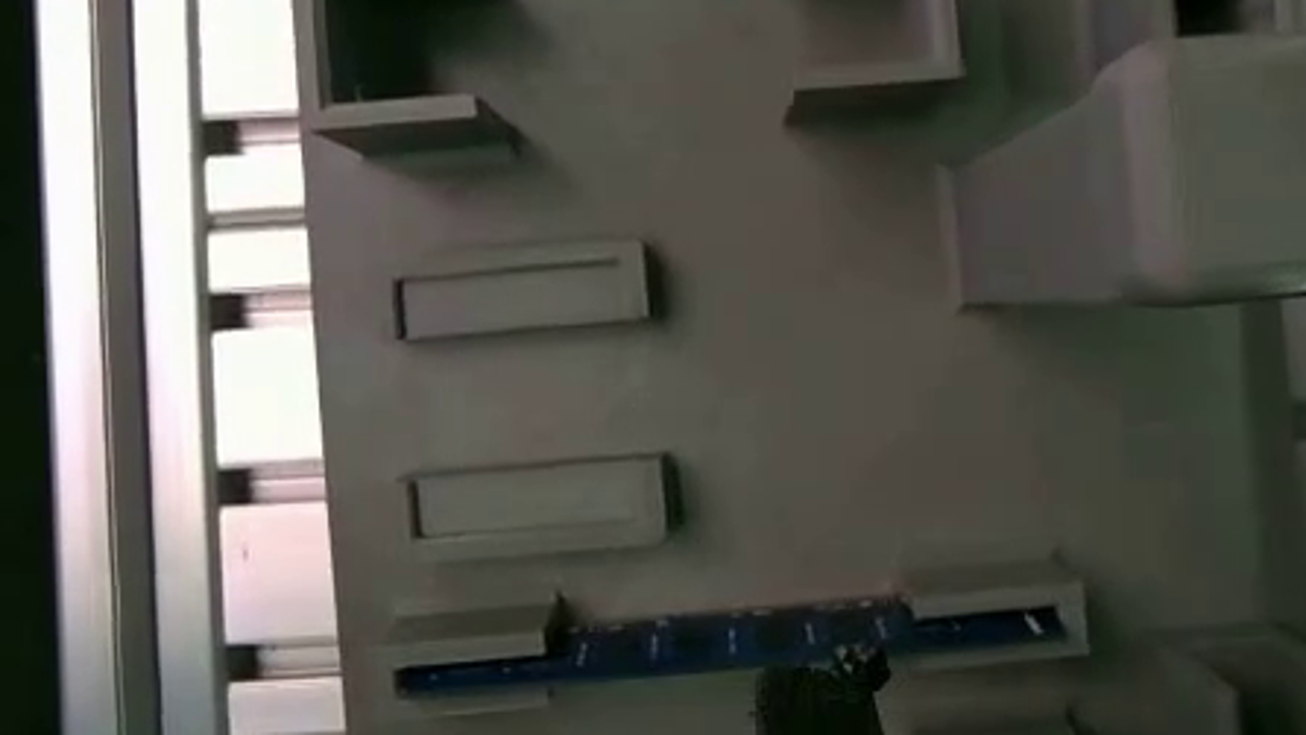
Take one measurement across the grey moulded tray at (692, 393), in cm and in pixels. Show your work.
Physical span ~ 21.8 cm
Opposite edges: (319, 388), (1282, 354)
Span in the image = sqrt((1282 - 319)**2 + (388 - 354)**2) = 964 px
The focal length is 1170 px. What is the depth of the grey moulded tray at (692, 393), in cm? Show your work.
Depth = focal length * physical span / span in the image = 1170 * 21.8 / 964 = 26.5 cm
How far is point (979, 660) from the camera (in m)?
0.234
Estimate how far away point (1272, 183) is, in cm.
12.3
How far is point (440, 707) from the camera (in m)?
0.231
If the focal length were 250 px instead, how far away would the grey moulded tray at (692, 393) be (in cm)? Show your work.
Depth = focal length * physical span / span in the image = 250 * 21.8 / 964 = 5.7 cm
